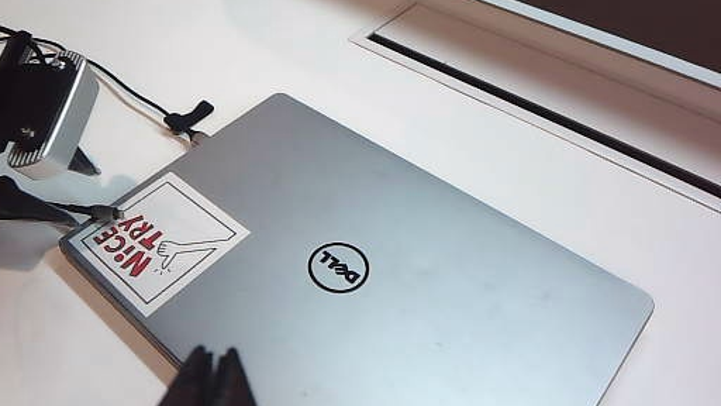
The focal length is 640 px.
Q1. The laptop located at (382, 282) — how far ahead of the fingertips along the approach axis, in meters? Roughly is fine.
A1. 0.24 meters

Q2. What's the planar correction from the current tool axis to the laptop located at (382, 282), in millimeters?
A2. Right 71 millimeters / down 221 millimeters

